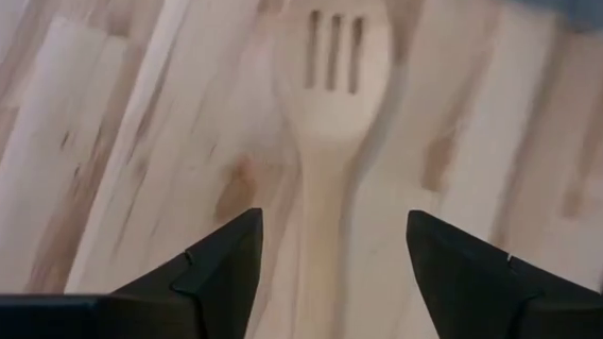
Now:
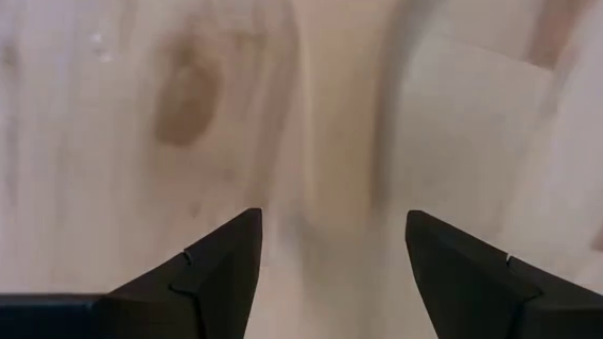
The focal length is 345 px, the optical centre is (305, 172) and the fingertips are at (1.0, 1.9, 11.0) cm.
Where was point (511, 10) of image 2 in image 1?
[412, 161]
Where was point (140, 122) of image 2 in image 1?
[207, 209]
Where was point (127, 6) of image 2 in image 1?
[211, 147]
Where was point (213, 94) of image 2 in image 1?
[251, 194]
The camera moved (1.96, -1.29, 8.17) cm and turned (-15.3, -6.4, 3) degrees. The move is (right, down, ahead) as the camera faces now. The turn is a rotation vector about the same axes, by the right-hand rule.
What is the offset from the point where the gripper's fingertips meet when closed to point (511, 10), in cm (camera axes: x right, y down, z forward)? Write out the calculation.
Same point in image 1: (412, 161)
Lens distortion: small
With the camera's turn undone = (412, 161) rotated by (15.3, 6.4, -3) degrees = (459, 56)
Disparity in x = 459 - 511 = -52 px
Pixels from centre = 459 - 305 = 154 px
Depth = (focal length × move right - pixels from centre × move ahead) / disparity = (345 × 1.96 - 154 × 8.17) / (-52) = (676.2 - 1258.18) / (-52) = -581.98 / (-52) = 11.2 cm
Right of the camera = (x - centre x) × depth / focal length = (511 - 305) × 11.2 / 345 = 6.7 cm
Down from the camera = (y - centre y) × depth / focal length = (10 - 172) × 11.2 / 345 = -5.3 cm
Offset = (right, down, depth) - fingertips = (6.7, -5.3, 11.2) - (1.0, 1.9, 11.0) = (5.7, -7.2, 0.2) cm
Is that point where the fingertips would close? no
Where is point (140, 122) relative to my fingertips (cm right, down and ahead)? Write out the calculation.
Same point in image 1: (207, 209)
Lens distortion: small
With the camera's turn undone = (207, 209) rotated by (15.3, 6.4, -3) degrees = (247, 120)
Disparity in x = 247 - 140 = 107 px
Pixels from centre = 247 - 305 = -58 px
Depth = (focal length × move right - pixels from centre × move ahead) / disparity = (345 × 1.96 - (-58) × 8.17) / 107 = (676.2 - (-473.86)) / 107 = 1150.06 / 107 = 10.7 cm
Right of the camera = (x - centre x) × depth / focal length = (140 - 305) × 10.7 / 345 = -5.1 cm
Down from the camera = (y - centre y) × depth / focal length = (122 - 172) × 10.7 / 345 = -1.6 cm
Offset = (right, down, depth) - fingertips = (-5.1, -1.6, 10.7) - (1.0, 1.9, 11.0) = (-6.1, -3.5, -0.3) cm
Is that point where the fingertips would close? no
